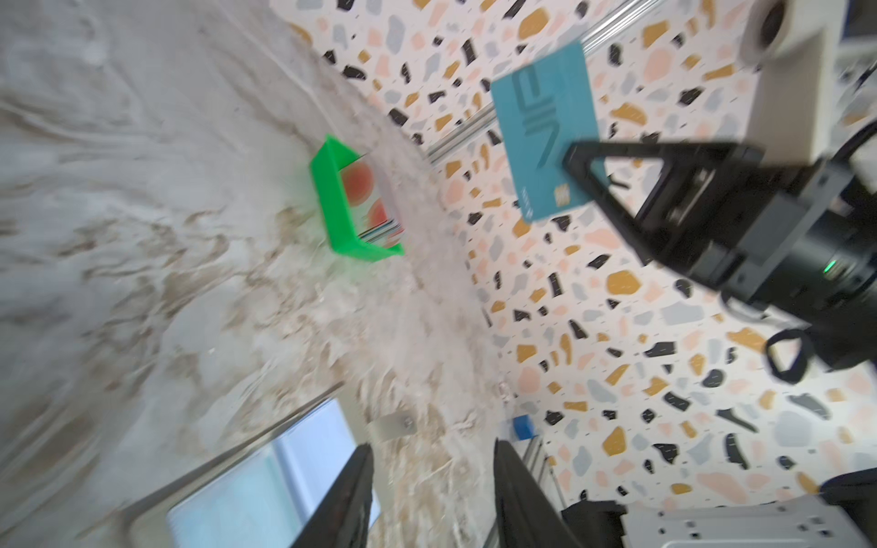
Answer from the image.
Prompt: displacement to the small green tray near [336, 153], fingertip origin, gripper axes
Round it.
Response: Left 11 cm, then up 6 cm, then forward 34 cm

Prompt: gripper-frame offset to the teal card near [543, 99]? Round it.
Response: Right 7 cm, then up 10 cm, then forward 15 cm

